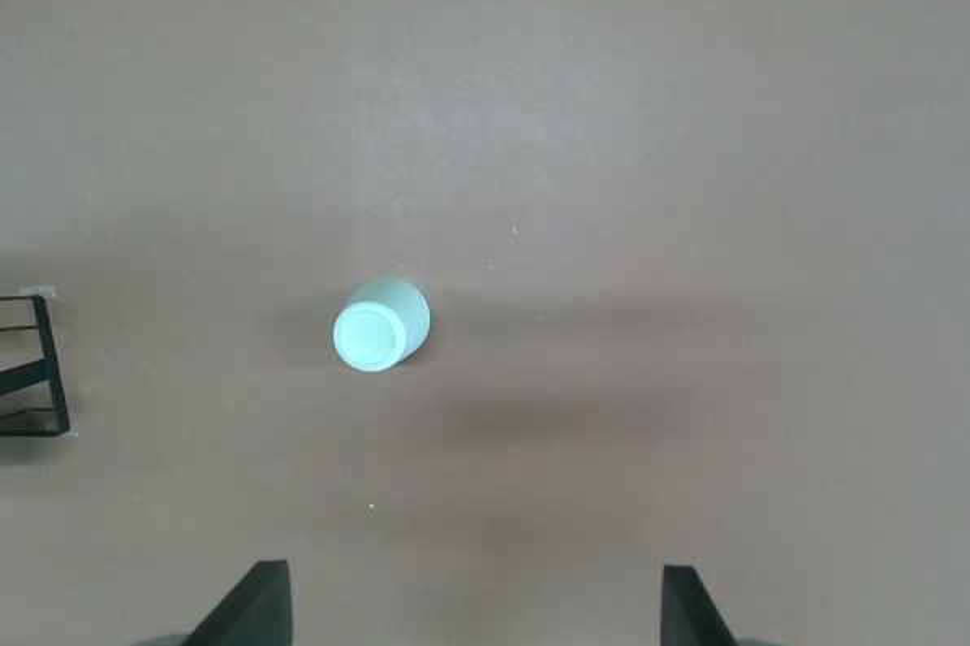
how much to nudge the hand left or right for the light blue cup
3.8 inches to the left
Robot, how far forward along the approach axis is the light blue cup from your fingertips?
12.8 inches
